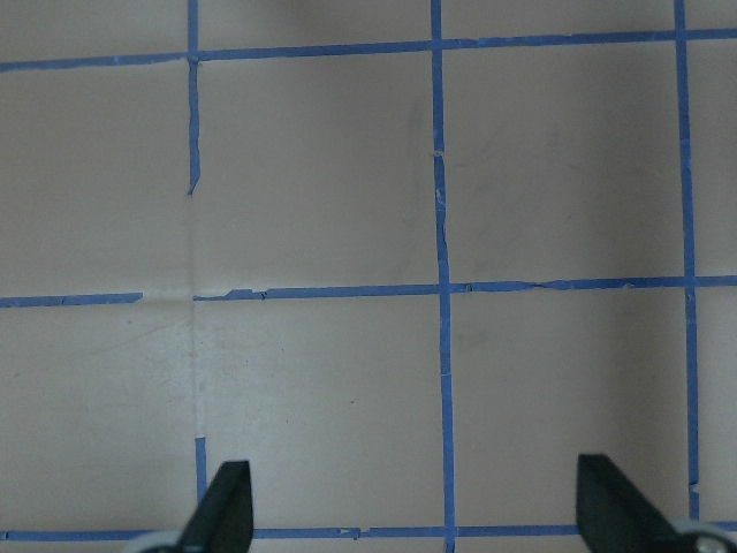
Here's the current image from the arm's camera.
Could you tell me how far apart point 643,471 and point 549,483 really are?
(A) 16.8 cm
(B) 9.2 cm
B
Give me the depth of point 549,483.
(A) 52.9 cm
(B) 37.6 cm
A
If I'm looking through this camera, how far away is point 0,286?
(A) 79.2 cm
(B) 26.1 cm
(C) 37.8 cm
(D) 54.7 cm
D
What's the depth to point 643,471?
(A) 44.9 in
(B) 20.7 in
B
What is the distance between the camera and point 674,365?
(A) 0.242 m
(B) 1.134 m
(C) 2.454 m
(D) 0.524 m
D
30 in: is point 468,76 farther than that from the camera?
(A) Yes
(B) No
B
